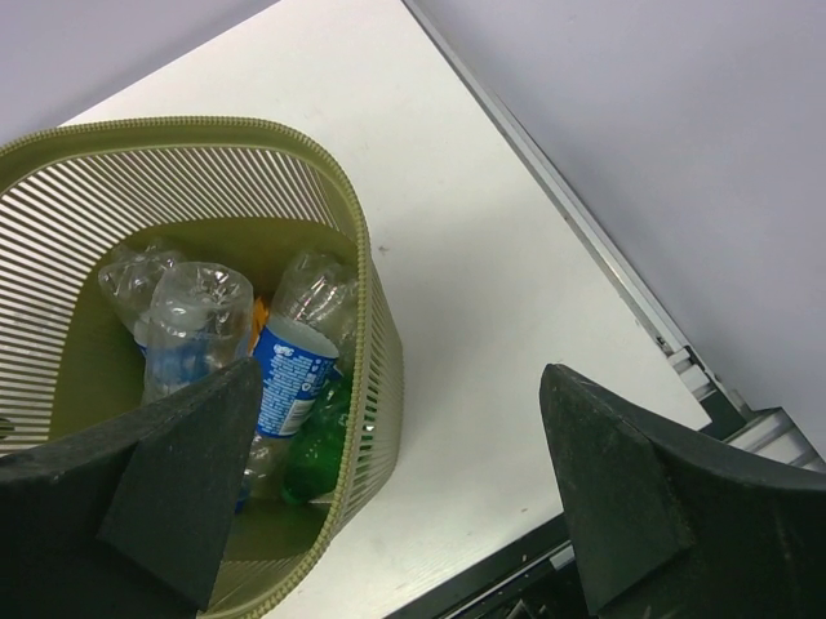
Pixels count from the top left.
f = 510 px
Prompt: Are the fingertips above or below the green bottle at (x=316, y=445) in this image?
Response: Above

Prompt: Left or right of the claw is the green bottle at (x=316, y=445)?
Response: Left

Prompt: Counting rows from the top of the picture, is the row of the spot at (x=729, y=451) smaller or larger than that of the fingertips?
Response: Larger

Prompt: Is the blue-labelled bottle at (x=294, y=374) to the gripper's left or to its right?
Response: Left

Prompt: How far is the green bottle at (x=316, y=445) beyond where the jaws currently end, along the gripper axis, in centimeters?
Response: 9.3 centimeters

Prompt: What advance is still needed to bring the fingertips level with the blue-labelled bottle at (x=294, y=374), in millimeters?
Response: 122 millimeters

